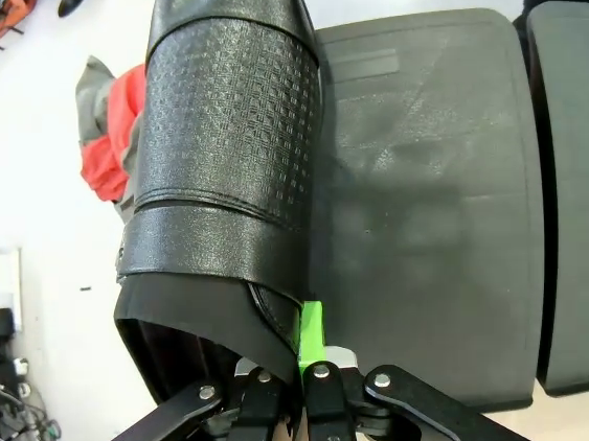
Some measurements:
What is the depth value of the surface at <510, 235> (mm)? The depth is 196mm.
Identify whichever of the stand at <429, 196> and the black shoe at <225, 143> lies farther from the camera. It would be the stand.
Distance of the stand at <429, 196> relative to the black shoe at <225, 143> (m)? Approximately 0.140m.
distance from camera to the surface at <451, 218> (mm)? Close to 206mm.
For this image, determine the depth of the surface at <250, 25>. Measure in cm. 11.7cm.
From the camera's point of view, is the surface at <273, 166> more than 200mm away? No.
